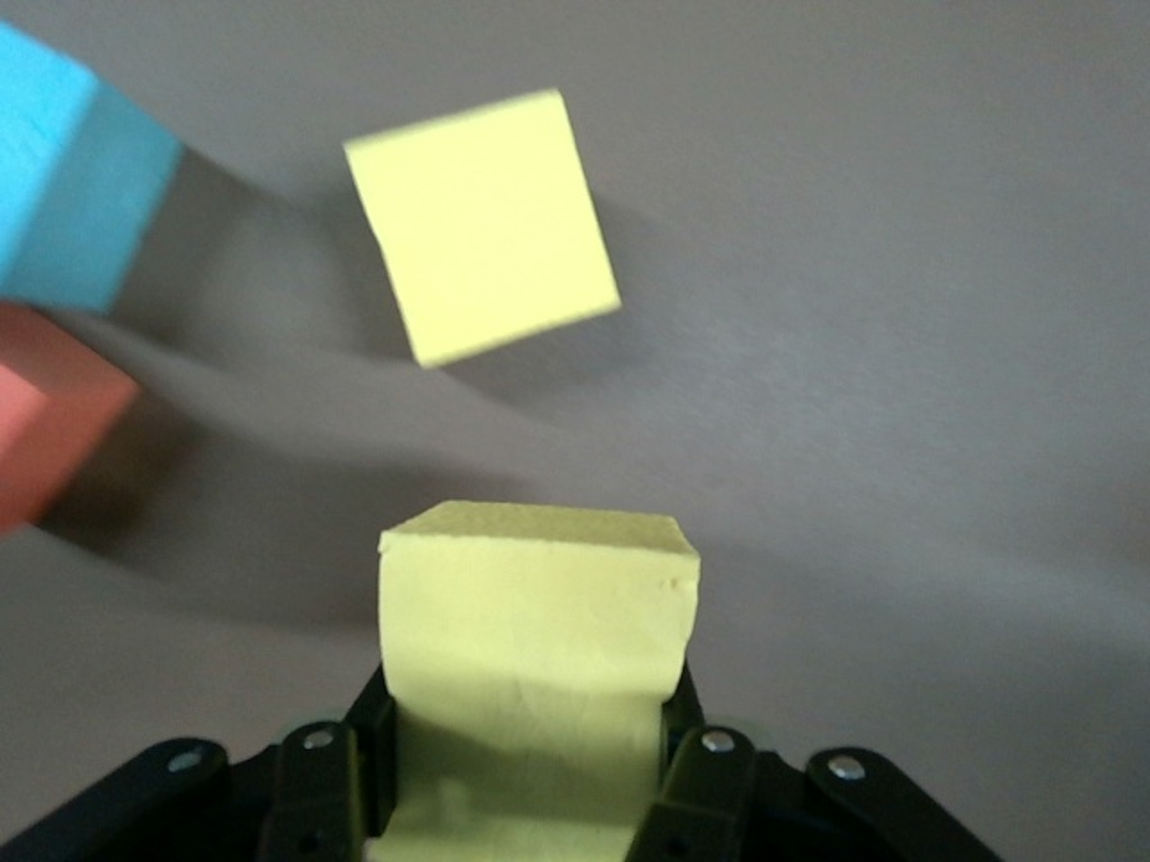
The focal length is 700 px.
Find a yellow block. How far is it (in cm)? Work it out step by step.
Pixel: (477, 198)
Edge pixels: (451, 115), (519, 337)
Size in the image = sqrt((519 - 451)^2 + (337 - 115)^2) = 232 px
Real size ≈ 6.0 cm
Distance from the camera = focal length * real size / size in the image = 700 * 6.0 / 232 = 18.1 cm
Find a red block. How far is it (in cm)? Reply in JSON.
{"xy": [61, 395], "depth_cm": 18.5}
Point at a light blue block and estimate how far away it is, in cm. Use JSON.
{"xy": [85, 160], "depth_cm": 18.2}
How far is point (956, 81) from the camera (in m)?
0.275
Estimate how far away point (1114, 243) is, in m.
0.297
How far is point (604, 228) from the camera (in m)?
0.255
